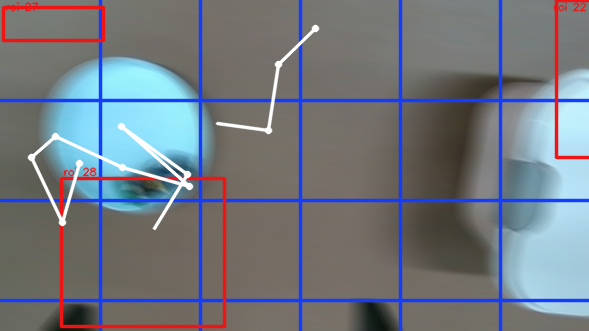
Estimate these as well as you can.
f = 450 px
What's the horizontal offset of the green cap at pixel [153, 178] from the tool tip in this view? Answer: 4.3 inches to the left
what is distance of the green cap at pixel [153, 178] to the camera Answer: 20.3 inches
